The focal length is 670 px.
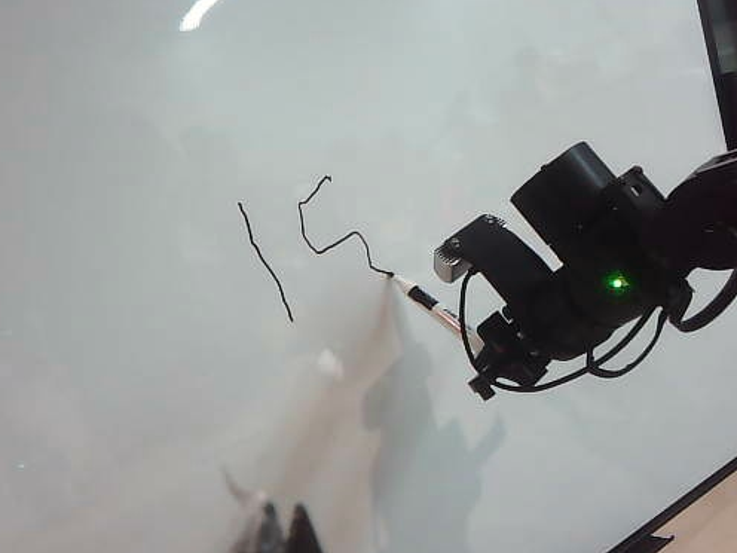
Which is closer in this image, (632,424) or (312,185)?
(312,185)

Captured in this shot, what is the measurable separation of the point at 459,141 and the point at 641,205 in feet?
0.914

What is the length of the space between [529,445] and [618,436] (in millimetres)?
132

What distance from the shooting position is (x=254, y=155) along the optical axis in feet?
1.862

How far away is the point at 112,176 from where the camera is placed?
0.514 meters

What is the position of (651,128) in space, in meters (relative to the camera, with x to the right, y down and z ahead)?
(0.327, -0.172, 0.792)

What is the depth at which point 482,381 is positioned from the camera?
0.492 m

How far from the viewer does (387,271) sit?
2.085 feet

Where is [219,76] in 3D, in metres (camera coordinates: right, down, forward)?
(-0.123, -0.165, 0.549)

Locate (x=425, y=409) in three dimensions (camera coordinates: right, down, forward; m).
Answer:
(0.056, 0.130, 0.666)

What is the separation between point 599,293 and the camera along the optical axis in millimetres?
436

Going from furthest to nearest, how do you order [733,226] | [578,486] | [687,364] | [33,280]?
[687,364]
[578,486]
[33,280]
[733,226]

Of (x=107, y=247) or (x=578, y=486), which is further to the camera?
(x=578, y=486)

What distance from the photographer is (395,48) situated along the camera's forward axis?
0.626m

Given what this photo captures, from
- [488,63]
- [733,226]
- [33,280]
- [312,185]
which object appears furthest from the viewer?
[488,63]

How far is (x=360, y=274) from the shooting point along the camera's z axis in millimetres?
622

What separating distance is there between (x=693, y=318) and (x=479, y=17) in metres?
0.383

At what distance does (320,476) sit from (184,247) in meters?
0.241

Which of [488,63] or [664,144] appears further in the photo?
[664,144]

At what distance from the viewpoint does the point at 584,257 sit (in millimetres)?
434

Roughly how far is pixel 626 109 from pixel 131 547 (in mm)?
669

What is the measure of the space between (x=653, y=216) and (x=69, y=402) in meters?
0.430

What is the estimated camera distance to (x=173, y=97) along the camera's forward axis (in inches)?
20.94
